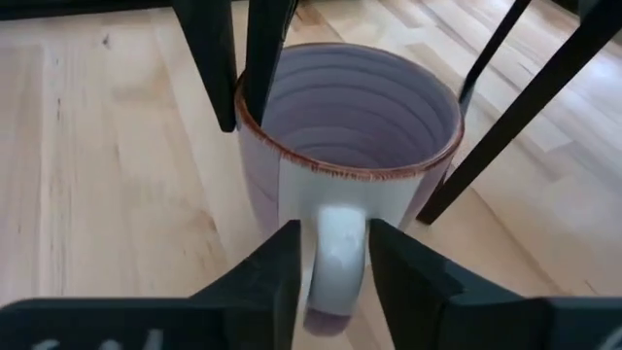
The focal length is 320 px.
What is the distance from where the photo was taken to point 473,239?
211 mm

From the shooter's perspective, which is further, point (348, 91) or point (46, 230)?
point (46, 230)

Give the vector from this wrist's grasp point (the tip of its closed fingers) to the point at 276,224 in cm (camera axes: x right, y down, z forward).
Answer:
(-2.2, -0.1, 0.6)

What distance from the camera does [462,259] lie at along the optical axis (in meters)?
0.201

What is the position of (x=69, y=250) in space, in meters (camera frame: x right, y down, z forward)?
(-0.135, 0.041, 0.176)

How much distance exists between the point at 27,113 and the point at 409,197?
0.918ft

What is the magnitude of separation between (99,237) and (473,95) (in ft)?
1.093

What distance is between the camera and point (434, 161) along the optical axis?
0.320 feet

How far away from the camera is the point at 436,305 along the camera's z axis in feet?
0.204

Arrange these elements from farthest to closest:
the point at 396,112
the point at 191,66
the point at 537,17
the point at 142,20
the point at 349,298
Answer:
the point at 537,17 > the point at 142,20 > the point at 191,66 > the point at 396,112 > the point at 349,298

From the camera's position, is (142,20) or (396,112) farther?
(142,20)

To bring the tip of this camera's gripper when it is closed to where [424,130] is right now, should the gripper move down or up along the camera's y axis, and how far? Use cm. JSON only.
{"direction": "up", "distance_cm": 3.7}

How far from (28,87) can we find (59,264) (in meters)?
0.166

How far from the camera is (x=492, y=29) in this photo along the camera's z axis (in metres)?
0.404

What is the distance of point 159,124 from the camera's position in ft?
0.788

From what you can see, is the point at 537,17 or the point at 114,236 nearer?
the point at 114,236

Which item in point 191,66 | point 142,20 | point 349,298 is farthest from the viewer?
point 142,20

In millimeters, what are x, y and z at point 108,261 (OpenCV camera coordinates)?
(-112, 47, 175)

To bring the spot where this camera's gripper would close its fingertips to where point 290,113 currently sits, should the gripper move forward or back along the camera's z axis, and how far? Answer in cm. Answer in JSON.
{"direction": "forward", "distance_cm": 3.5}

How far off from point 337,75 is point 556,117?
0.283 metres

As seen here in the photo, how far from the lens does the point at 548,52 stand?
383mm

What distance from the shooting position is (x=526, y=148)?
0.273 m

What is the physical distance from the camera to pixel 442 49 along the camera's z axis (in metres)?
0.358

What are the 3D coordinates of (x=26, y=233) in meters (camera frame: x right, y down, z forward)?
(-0.161, 0.032, 0.179)

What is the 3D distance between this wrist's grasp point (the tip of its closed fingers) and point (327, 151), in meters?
0.060

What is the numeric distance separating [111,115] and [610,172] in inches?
16.27

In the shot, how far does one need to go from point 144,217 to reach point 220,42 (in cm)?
13.6
